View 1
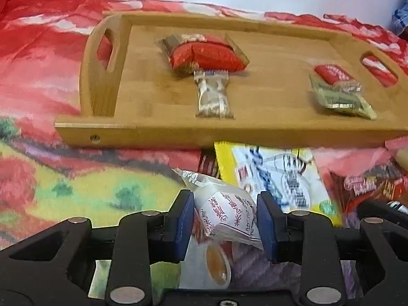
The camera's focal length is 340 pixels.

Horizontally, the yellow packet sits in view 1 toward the right.
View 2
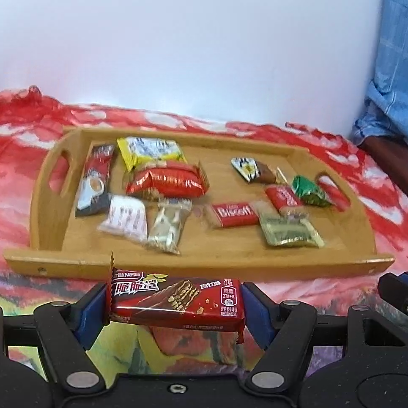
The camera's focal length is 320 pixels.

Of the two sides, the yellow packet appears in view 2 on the left.
